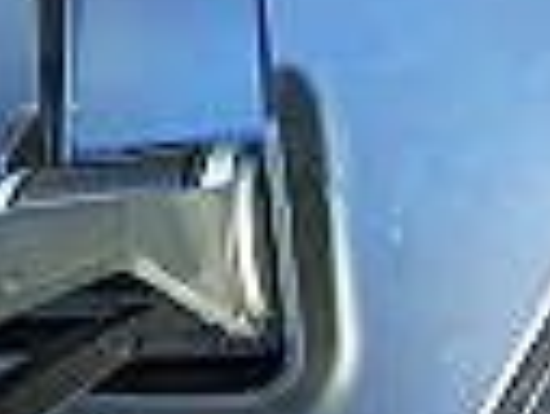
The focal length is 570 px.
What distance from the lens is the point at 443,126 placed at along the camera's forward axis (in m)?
0.378

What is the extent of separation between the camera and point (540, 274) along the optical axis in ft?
1.191

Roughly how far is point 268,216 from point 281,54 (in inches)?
4.74

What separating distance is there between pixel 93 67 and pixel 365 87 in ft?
0.769

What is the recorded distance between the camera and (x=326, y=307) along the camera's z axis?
39.0 centimetres

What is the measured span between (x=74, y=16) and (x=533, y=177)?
1.257 ft

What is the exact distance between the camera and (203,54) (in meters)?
0.450

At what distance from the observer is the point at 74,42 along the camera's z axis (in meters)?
0.477

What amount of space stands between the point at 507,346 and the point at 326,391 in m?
0.117

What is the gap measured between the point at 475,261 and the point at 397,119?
10.3 centimetres

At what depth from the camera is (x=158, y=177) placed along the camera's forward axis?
333 mm

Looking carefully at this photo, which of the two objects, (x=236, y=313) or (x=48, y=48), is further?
(x=48, y=48)

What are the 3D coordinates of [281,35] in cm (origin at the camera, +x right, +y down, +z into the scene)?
(0.4, -12.2, 40.3)

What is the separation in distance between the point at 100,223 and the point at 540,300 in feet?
0.906

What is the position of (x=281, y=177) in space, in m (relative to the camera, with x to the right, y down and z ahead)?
(0.003, -0.020, 0.384)

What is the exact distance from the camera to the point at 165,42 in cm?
45.9

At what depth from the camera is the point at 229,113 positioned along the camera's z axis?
44.0 cm

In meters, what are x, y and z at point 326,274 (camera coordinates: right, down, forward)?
(0.034, 0.046, 0.392)

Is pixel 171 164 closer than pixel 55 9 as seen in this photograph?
Yes

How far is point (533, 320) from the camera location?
1.182ft

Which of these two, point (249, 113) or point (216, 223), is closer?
point (216, 223)
